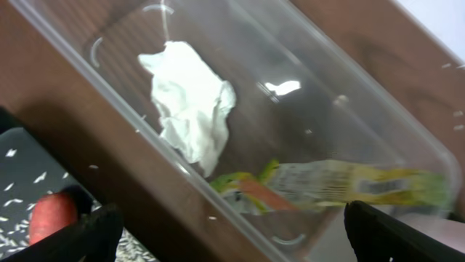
In the gripper's forward direction, the gap from the tips to the white napkin at 192,95 measures 14.2 cm.
In the wrist view, the vertical jog that puts the tool tip in line with the white napkin at 192,95 is 0.5 cm up.
The side offset from the fingertips to the white napkin at 192,95 works out to 3.8 cm to the left.
